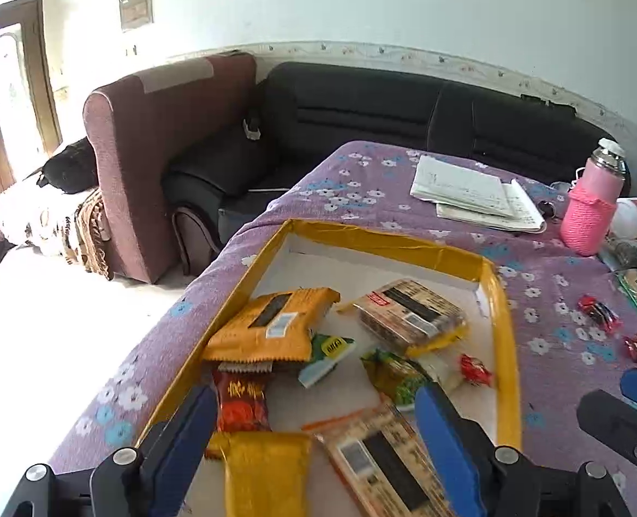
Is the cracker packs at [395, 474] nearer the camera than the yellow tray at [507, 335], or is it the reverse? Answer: cracker packs
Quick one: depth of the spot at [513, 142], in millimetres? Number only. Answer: 1229
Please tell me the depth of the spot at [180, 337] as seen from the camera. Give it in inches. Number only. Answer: 10.5
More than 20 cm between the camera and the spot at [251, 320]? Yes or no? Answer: yes
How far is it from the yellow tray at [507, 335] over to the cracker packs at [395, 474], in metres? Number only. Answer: 0.147
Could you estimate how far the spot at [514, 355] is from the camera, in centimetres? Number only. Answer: 21.7
